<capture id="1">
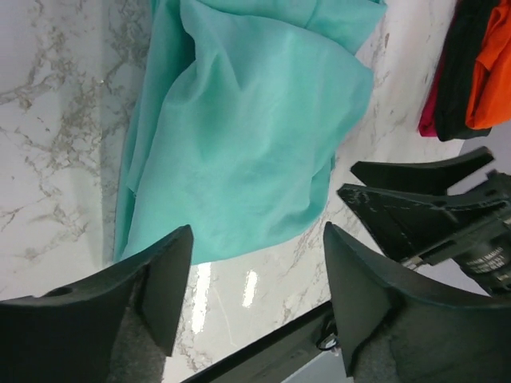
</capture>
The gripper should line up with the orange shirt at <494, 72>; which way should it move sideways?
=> right
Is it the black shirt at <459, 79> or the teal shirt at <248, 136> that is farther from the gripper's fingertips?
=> the black shirt
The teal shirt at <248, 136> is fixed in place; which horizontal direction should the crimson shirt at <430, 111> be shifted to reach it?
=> left
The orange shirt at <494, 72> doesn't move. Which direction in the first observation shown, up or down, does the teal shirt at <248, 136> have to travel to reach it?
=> up
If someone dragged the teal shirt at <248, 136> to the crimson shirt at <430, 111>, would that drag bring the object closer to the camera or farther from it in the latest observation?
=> farther
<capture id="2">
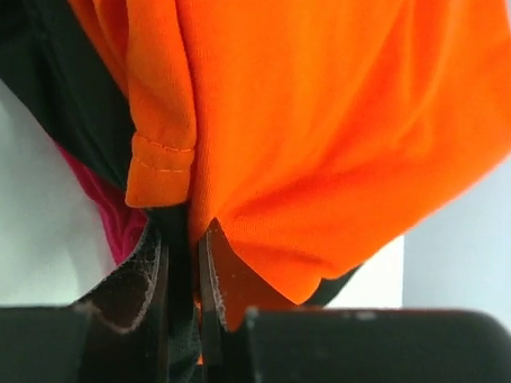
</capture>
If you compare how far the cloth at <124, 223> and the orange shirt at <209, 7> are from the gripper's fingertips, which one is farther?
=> the orange shirt
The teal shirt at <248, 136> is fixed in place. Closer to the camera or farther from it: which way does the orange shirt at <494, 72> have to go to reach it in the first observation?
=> closer
